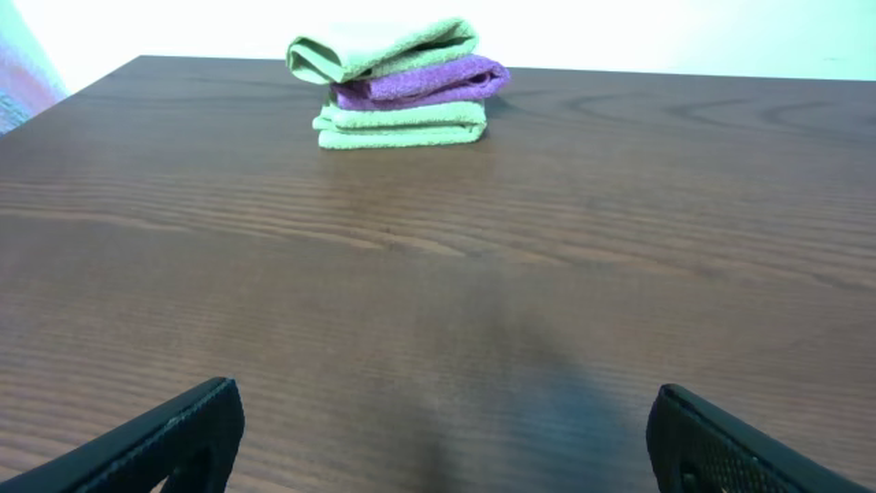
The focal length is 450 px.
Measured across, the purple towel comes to 3.2cm.
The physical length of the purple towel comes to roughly 16.1cm.
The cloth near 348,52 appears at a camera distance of 35.2cm.
